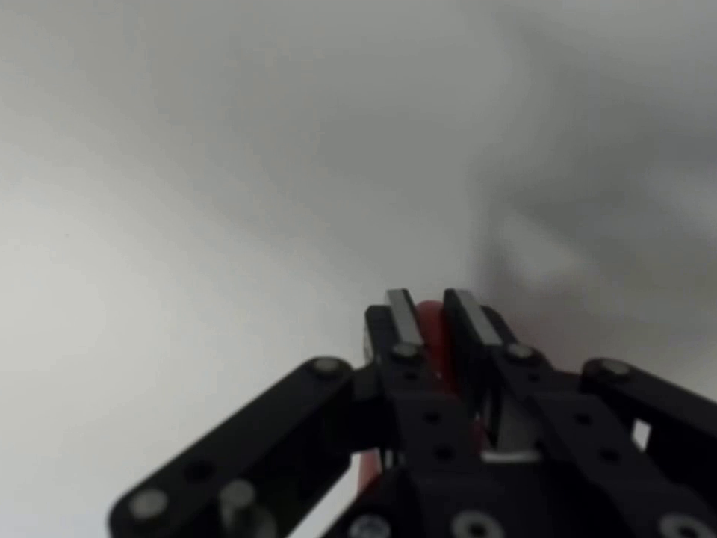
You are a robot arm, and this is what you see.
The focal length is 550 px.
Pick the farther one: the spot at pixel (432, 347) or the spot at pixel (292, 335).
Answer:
the spot at pixel (292, 335)
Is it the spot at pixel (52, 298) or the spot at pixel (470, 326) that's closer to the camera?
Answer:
The spot at pixel (470, 326), I think.
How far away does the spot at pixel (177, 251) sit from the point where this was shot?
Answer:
Roughly 239 millimetres from the viewpoint.
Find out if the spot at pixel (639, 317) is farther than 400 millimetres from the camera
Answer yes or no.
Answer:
No
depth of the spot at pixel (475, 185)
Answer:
The camera is 224 millimetres from the spot at pixel (475, 185).
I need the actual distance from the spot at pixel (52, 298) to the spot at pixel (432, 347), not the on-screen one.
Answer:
~190 millimetres
